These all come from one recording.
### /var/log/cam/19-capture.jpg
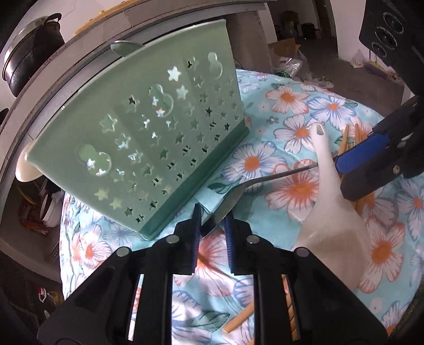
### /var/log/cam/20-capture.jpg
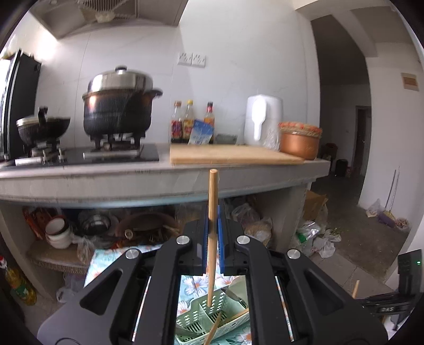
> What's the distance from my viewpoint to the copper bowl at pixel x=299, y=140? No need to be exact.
approx. 60cm
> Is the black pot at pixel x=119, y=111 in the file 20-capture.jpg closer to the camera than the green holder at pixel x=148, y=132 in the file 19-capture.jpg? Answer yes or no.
no
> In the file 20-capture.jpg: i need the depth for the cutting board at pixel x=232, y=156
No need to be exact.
approx. 46cm
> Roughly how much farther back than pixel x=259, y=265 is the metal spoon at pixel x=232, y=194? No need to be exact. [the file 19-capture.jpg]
approx. 7cm
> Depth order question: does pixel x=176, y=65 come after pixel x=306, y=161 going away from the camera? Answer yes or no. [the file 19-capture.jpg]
no
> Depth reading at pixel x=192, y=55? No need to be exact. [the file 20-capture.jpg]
approx. 83cm
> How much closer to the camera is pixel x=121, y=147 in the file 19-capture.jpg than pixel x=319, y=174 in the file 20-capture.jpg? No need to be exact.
54cm
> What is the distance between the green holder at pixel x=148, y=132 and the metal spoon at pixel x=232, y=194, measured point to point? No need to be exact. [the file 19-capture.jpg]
approx. 8cm
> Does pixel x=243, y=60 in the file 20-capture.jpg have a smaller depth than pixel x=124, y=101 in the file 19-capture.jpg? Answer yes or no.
no
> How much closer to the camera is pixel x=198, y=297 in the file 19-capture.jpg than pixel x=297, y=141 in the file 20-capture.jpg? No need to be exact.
51cm
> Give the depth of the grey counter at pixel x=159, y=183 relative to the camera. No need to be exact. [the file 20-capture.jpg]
approx. 38cm
